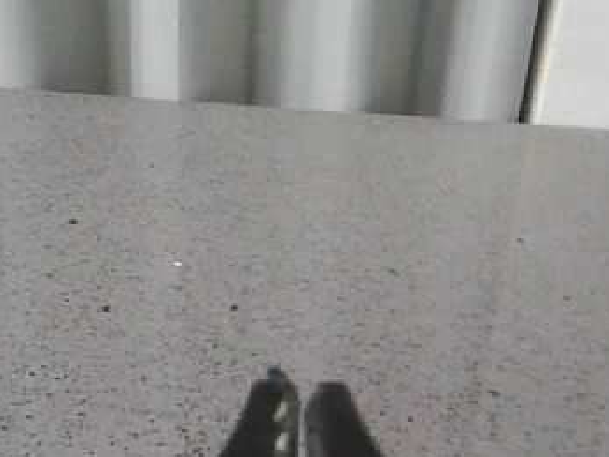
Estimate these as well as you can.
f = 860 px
Prompt: How far away does the surface at (x=34, y=115) sit from the point where this was shot (inches)?
Response: 24.4

Prompt: What's the camera depth reading for the surface at (x=308, y=246) (inches)?
Response: 18.7

Prompt: For the surface at (x=593, y=429) and the surface at (x=544, y=336), which is farther from the camera?
Response: surface at (x=544, y=336)

